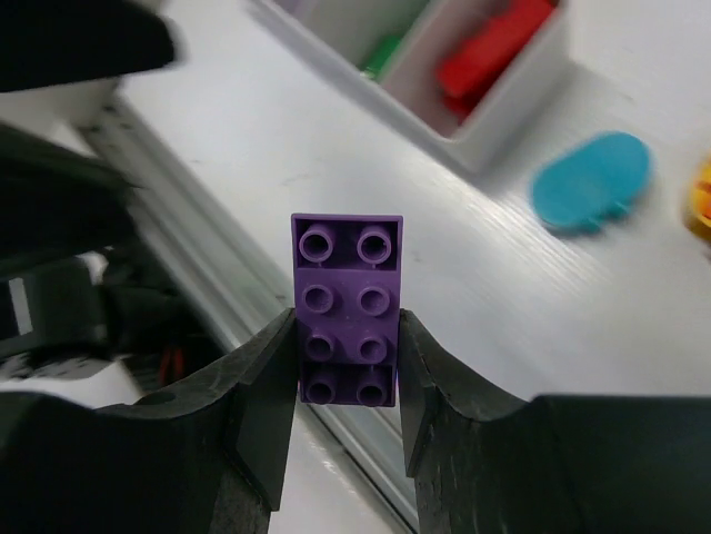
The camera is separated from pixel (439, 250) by 30.1 cm.
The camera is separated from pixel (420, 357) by 9.9 cm.
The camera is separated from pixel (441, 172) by 30.6 cm.
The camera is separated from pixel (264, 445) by 9.5 cm.
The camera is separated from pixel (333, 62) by 32.6 cm.
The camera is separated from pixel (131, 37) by 13.3 cm.
